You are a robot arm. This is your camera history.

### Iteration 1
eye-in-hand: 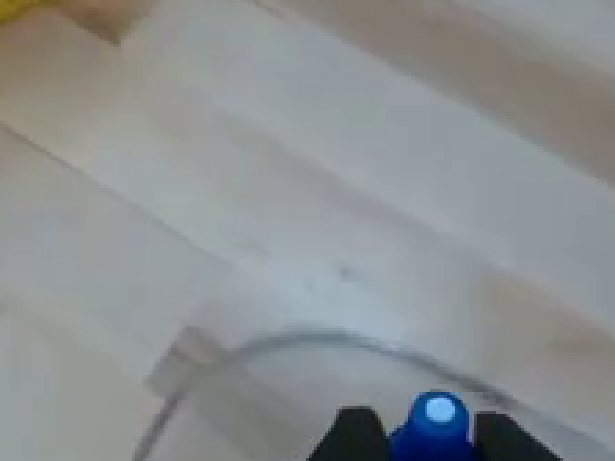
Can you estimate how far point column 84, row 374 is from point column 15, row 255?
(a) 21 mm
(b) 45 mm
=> b
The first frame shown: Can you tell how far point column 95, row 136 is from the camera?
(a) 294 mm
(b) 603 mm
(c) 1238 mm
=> a

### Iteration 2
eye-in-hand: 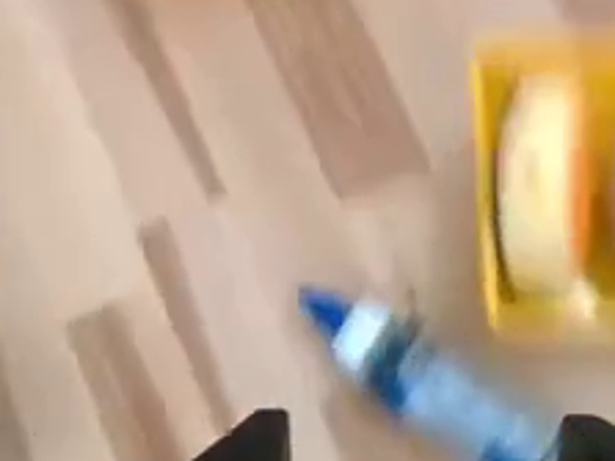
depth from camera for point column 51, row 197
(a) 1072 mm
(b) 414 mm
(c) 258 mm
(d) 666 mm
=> b

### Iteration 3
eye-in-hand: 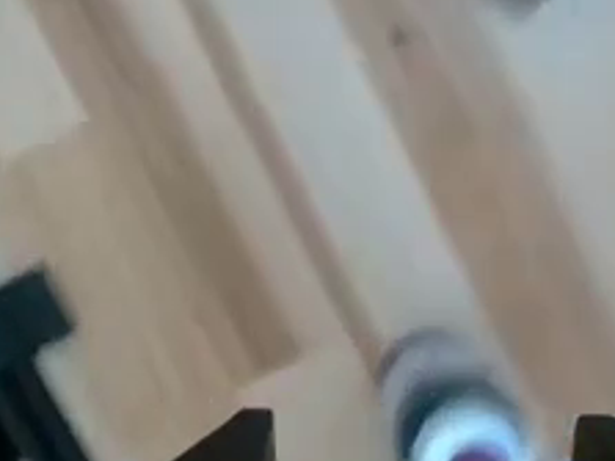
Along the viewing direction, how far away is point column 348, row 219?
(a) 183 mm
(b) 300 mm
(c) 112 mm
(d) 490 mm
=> b

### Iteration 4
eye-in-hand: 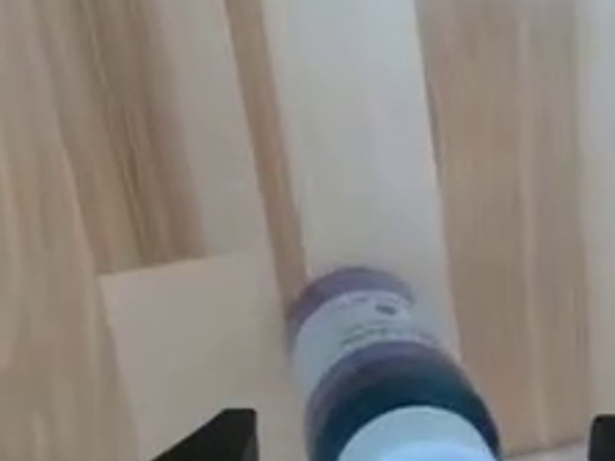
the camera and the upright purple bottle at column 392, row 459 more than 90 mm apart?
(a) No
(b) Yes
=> b

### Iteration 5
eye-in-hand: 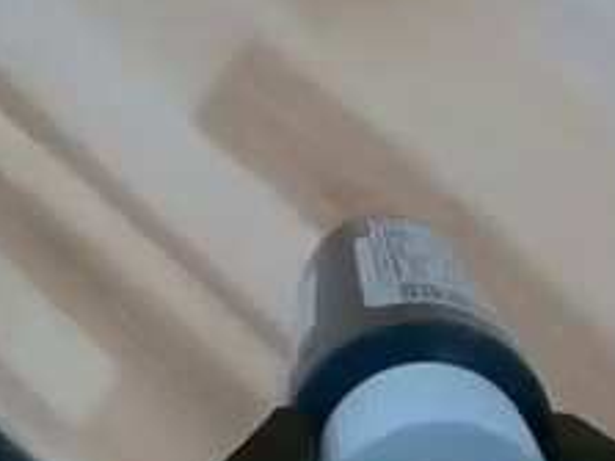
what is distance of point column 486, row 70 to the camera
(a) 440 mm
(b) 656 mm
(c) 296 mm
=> c
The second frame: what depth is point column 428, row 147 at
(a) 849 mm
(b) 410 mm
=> b

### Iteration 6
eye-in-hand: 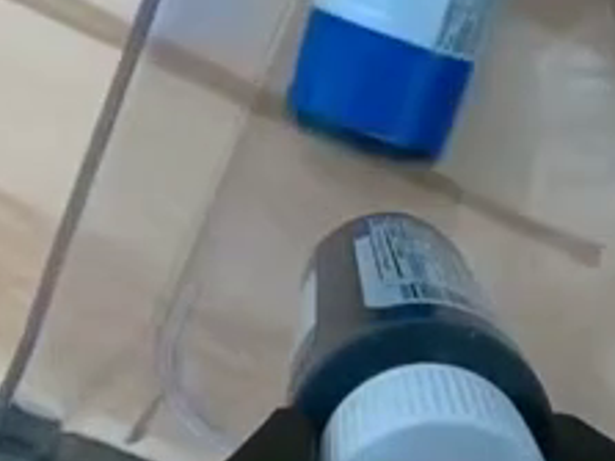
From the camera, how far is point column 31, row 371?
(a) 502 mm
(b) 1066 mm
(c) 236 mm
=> c
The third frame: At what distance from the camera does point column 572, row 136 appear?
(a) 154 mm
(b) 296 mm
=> b
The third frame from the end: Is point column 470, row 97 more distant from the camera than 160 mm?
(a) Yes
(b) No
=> a
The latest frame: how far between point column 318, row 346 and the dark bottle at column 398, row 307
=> 11 mm
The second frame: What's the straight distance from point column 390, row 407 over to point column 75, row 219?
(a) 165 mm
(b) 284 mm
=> a
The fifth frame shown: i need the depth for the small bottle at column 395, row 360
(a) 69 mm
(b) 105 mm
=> b
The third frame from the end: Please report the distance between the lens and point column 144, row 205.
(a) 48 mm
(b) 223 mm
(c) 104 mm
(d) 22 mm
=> b
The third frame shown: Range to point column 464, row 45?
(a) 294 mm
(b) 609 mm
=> a
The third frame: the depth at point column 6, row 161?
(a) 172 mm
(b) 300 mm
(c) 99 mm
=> b
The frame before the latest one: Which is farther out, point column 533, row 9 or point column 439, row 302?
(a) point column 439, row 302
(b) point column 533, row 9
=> b
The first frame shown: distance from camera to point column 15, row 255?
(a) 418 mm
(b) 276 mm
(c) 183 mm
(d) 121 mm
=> b
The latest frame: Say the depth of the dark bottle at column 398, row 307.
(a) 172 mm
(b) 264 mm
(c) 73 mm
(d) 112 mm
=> d
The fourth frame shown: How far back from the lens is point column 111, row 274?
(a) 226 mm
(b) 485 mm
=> a
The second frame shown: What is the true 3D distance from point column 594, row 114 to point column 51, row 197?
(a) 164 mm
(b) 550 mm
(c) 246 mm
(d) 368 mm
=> c
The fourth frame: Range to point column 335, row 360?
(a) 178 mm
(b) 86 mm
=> a
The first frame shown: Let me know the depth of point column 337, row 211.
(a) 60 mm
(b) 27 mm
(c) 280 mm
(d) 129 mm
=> c
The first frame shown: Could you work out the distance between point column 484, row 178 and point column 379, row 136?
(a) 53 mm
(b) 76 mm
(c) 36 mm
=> c
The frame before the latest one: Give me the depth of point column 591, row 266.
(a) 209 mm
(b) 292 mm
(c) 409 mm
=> b
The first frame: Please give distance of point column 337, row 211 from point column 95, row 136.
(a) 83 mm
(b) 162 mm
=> a
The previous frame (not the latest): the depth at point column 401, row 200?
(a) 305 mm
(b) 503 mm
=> a
